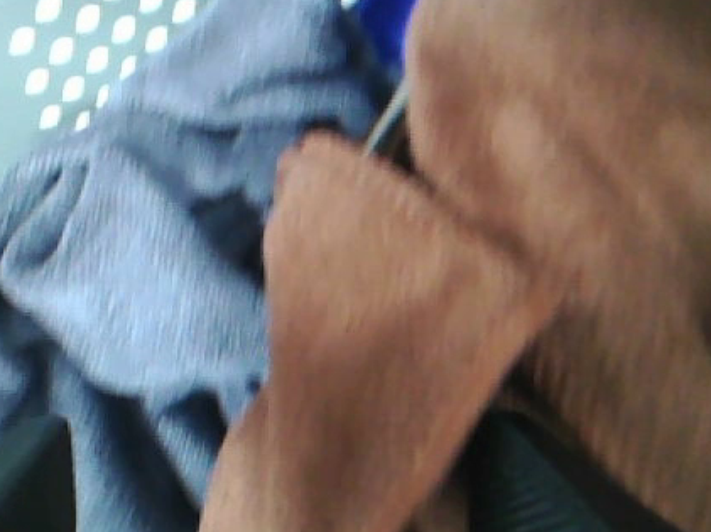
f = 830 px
The sideways and vertical offset from the gripper's axis to the brown plush towel seen at (610, 223) is 0.051 meters right and 0.033 meters up.
In the plane perpendicular to the gripper's axis, the tool must move to align with the grey-blue garment seen at (105, 309) by 0.033 meters left and 0.002 meters up.
